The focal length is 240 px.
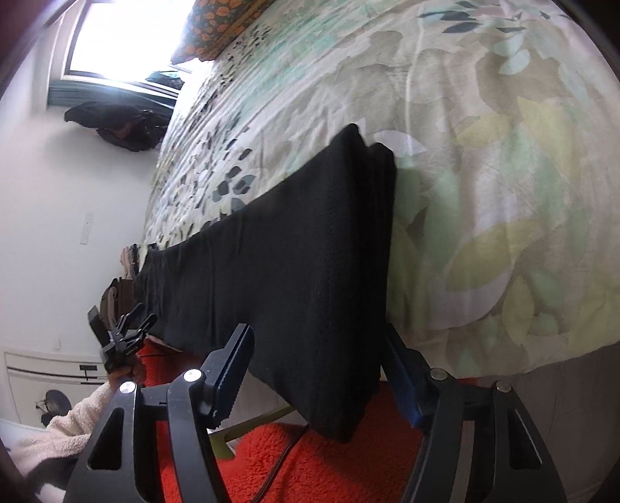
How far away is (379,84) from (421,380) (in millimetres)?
180

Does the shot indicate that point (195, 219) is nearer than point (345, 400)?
No

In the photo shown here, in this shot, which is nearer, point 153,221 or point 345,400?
point 345,400

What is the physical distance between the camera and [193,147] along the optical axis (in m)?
0.50

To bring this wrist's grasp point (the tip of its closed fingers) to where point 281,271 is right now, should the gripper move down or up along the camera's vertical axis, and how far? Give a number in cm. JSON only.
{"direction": "up", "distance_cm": 3.3}

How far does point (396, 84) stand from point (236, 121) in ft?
0.98

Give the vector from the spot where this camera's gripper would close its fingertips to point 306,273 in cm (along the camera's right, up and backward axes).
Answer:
(-0.5, 3.3, -1.1)

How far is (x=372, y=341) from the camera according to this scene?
9.7cm

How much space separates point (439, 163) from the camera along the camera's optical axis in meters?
0.10

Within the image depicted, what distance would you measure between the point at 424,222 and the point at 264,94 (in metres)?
0.31

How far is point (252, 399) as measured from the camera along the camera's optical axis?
1.03 m

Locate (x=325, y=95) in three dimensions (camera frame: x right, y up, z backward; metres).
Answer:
(0.011, 0.149, -0.169)

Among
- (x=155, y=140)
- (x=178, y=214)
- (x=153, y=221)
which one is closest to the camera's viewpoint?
(x=178, y=214)

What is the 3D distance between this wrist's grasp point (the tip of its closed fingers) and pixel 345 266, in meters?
0.05

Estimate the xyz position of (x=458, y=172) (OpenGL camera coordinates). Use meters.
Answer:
(0.068, 0.044, -0.090)

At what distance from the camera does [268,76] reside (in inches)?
11.25

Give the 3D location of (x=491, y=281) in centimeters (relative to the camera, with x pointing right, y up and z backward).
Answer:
(7.3, -0.6, -7.8)

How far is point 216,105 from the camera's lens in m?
0.47

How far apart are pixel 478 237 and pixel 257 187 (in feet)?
0.66

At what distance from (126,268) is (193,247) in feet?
6.63

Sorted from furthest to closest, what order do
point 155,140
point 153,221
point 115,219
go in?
point 155,140, point 115,219, point 153,221

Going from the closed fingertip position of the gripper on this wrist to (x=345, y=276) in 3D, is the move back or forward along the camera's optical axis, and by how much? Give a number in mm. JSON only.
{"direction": "back", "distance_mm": 28}

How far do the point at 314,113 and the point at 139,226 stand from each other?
8.612 ft

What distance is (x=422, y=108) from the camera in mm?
105

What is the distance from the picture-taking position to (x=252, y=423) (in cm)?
49.0

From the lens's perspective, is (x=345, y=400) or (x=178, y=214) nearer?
(x=345, y=400)

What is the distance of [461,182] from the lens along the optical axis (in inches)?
3.50
